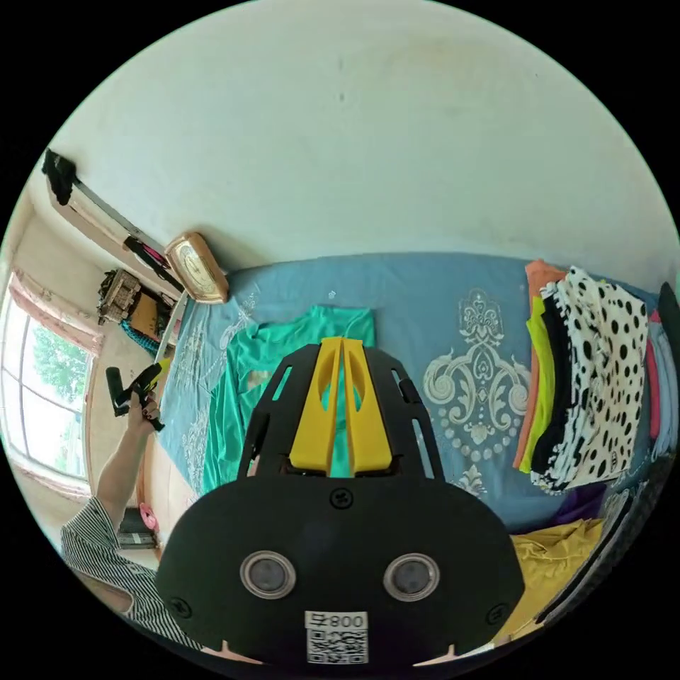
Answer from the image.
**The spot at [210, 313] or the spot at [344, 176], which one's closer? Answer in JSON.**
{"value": "spot at [344, 176]"}

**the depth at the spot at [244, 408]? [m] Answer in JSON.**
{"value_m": 0.840}

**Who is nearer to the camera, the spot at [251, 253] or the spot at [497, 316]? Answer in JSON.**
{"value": "spot at [497, 316]"}

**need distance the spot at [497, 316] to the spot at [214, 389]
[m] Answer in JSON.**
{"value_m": 1.357}

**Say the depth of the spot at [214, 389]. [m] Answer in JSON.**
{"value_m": 0.960}

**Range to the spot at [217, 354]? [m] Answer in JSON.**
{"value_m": 1.074}

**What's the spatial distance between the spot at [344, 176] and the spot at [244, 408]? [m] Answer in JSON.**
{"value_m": 1.024}

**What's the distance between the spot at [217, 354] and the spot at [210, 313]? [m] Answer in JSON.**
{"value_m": 0.423}

